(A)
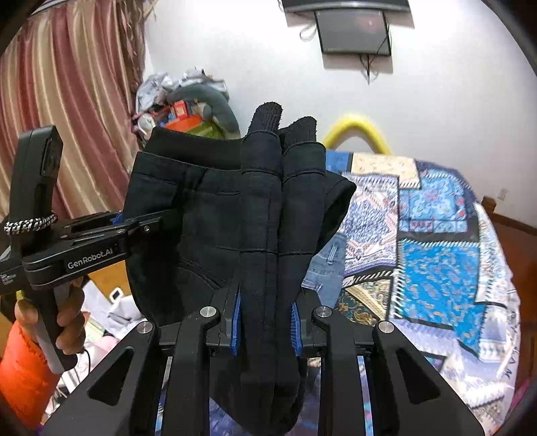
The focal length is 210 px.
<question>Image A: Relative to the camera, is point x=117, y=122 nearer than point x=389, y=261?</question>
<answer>Nope.</answer>
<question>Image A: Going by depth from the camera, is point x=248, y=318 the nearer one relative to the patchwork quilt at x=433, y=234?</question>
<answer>Yep.</answer>
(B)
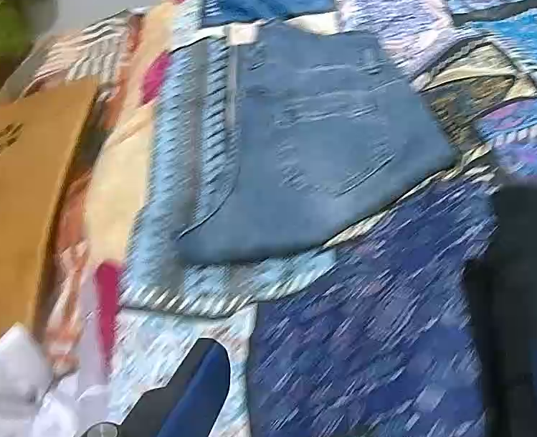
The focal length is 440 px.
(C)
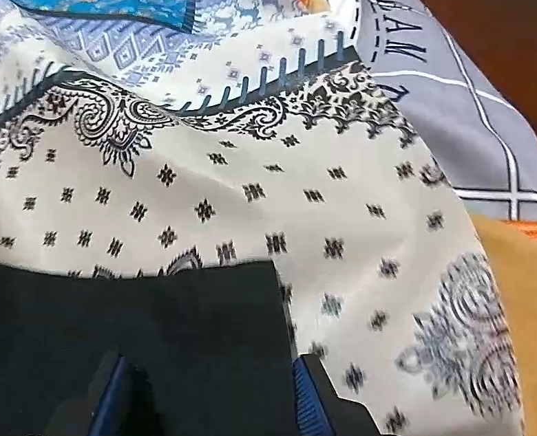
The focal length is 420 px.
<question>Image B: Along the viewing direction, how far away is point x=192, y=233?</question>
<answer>380 millimetres.</answer>
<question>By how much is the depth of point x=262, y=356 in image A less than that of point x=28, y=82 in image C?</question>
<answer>110 millimetres.</answer>
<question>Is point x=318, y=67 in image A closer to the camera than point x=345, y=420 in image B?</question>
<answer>Nope.</answer>
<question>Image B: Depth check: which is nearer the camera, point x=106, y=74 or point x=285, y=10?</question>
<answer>Point x=285, y=10.</answer>
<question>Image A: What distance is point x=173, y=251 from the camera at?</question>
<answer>180 millimetres.</answer>
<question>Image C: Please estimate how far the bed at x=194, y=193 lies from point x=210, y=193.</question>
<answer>7 millimetres.</answer>
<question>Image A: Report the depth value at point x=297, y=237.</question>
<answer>94 millimetres.</answer>
